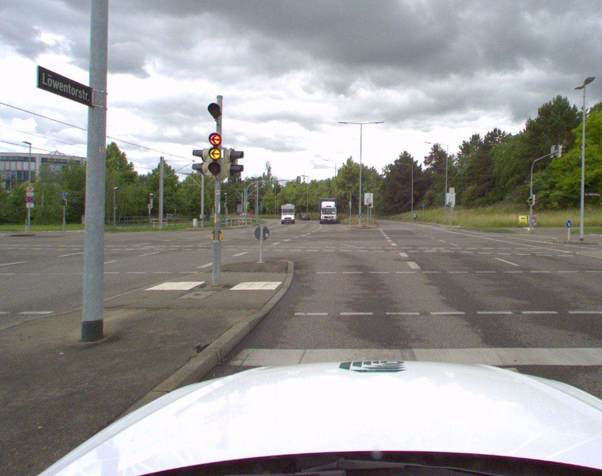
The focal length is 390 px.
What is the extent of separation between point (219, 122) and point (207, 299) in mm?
3540

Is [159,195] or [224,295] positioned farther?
[159,195]

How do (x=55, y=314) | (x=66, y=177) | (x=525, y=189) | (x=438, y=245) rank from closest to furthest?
(x=55, y=314) → (x=438, y=245) → (x=525, y=189) → (x=66, y=177)

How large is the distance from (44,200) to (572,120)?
65.3m

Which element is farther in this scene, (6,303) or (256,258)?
(256,258)

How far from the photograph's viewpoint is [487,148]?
213ft

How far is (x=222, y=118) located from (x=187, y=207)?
76.3 metres

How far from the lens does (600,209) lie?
3932 centimetres

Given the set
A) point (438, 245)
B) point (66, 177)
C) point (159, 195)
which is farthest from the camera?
point (159, 195)

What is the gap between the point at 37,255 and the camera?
17.7 meters

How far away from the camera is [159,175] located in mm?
73618

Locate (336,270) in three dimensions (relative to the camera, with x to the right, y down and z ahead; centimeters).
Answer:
(100, 85, 1061)

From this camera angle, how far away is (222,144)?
8.67m

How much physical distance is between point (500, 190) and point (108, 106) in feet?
222

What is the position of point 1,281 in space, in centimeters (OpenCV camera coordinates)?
(-689, 97, 1070)

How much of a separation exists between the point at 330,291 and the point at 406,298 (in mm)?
1544

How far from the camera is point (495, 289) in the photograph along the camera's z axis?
7.27 metres

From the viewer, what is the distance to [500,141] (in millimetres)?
63049

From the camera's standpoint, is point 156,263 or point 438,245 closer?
point 156,263

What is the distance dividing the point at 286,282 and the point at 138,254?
9.87 metres

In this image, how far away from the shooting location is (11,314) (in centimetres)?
702

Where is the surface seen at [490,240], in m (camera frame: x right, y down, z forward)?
(10.76, 0.19, 21.02)

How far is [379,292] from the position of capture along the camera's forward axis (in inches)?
297
